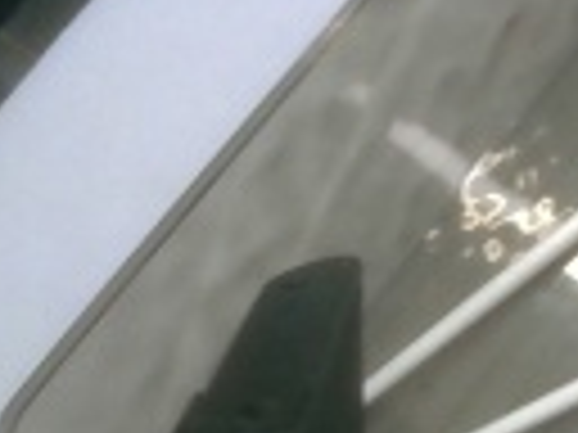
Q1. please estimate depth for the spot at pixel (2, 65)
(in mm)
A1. 1288 millimetres.

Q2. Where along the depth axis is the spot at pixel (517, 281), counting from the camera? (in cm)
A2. 23.3 centimetres.

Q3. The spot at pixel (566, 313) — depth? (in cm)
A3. 22.6 centimetres.

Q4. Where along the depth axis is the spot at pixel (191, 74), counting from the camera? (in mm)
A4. 319 millimetres.

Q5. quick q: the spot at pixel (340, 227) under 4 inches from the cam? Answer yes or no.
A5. No.

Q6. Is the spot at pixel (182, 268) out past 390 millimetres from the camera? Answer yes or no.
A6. No.

